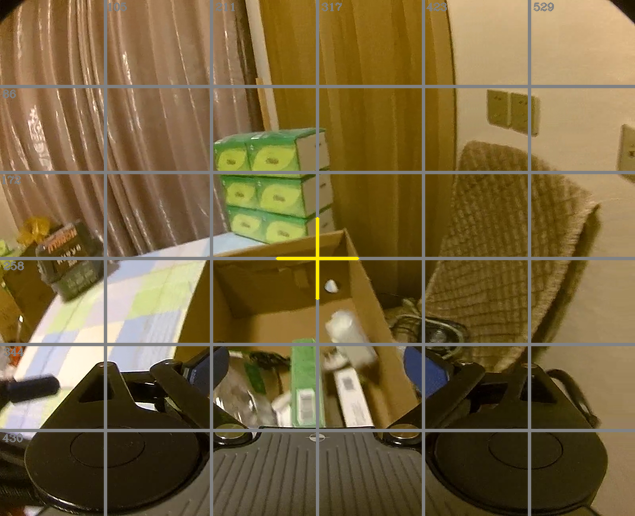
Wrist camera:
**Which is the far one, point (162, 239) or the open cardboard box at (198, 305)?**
point (162, 239)

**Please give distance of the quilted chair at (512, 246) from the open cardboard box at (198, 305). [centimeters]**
approximately 62.1 cm

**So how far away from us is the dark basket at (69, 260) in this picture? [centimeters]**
approximately 57.5 cm

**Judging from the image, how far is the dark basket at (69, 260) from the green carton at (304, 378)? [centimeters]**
approximately 70.3 cm

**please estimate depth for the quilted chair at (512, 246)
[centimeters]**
approximately 55.0 cm

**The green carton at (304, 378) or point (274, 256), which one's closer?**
the green carton at (304, 378)

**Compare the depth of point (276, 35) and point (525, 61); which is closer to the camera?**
point (525, 61)

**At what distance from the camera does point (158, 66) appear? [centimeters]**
approximately 107.4 cm

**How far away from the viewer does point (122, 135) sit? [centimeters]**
approximately 119.6 cm

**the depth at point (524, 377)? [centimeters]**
approximately 7.1 cm

